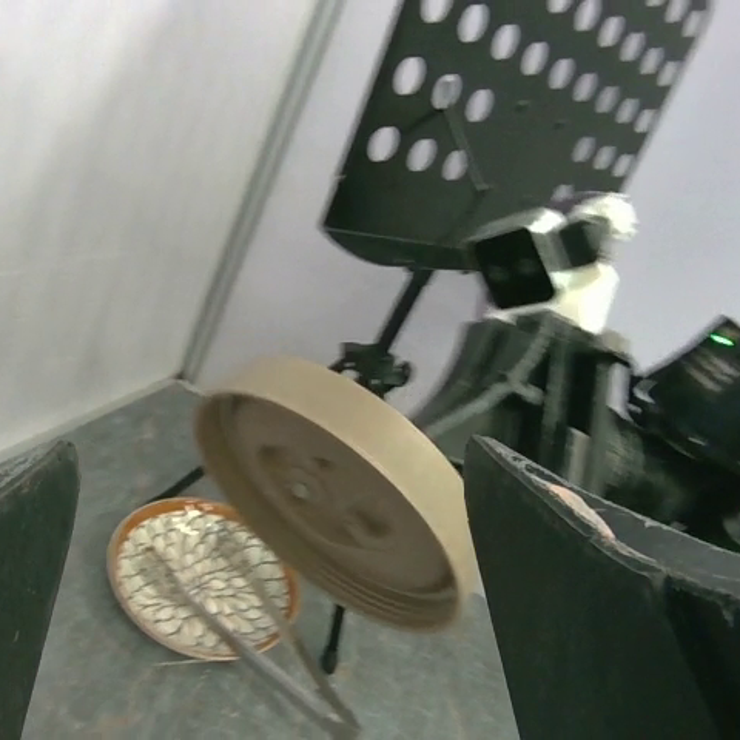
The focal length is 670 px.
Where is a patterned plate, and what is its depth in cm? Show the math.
Pixel: (178, 524)
Endpoints: (132, 512), (263, 649)
Apparent size = √((263 − 132)² + (649 − 512)²) = 190 px
Physical size ≈ 20.0 cm
Depth = focal length × physical size ÷ apparent size = 670 × 20.0 ÷ 190 = 70.5 cm
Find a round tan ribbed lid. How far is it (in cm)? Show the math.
Pixel: (341, 486)
Endpoints: (216, 389), (474, 589)
Apparent size = √((474 − 216)² + (589 − 389)²) = 326 px
Physical size ≈ 10.3 cm
Depth = focal length × physical size ÷ apparent size = 670 × 10.3 ÷ 326 = 21.2 cm
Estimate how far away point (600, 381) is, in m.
0.284
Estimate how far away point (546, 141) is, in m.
0.543
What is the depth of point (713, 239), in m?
0.701
